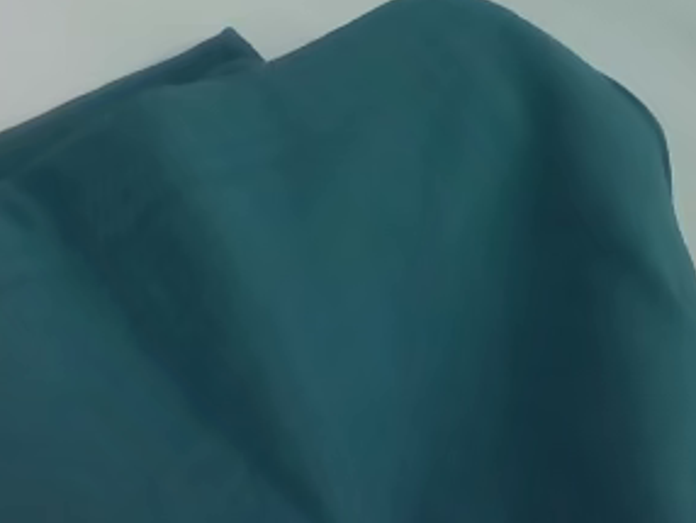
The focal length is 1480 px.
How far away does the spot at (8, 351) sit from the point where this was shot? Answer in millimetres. 270 mm
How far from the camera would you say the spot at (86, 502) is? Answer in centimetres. 25.7 cm
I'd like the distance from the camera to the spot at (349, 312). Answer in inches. 12.6 in
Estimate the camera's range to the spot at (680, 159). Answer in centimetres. 51.2 cm
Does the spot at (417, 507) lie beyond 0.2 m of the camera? Yes
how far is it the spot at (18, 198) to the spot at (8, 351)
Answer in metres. 0.042 m
